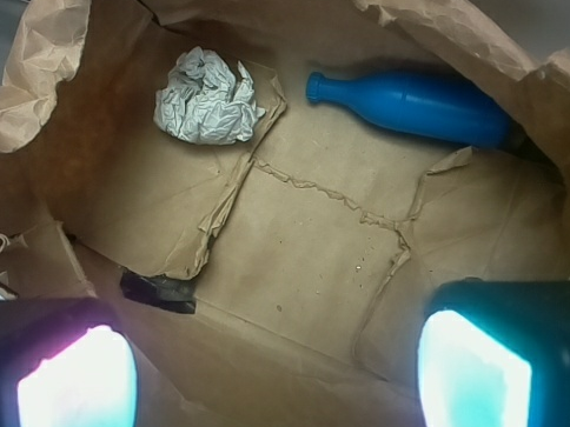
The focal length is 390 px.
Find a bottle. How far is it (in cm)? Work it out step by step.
Location: (415, 108)
Edge pixels: (405, 133), (418, 72)
Size in the image = √((418 - 405)² + (133 - 72)²) = 62 px
Physical size ≈ 3.4 cm
Depth = focal length · physical size / size in the image = 390 · 3.4 / 62 = 21.4 cm
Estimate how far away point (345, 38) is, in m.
0.224
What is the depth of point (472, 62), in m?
0.147
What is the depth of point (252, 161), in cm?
24.3
